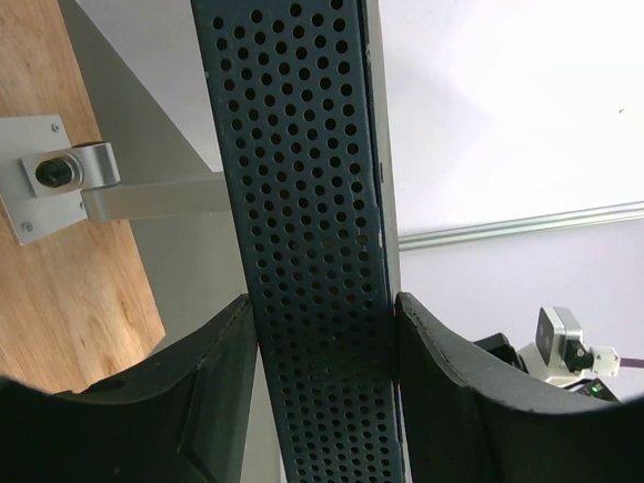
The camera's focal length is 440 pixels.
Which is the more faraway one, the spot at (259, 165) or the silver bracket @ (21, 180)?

silver bracket @ (21, 180)

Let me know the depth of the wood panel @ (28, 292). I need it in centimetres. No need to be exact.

35

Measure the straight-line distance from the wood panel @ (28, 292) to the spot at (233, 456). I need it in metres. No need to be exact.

0.33

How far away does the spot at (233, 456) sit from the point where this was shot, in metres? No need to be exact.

0.10

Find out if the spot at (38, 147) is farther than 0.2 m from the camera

Yep.

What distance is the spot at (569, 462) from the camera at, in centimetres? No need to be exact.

4

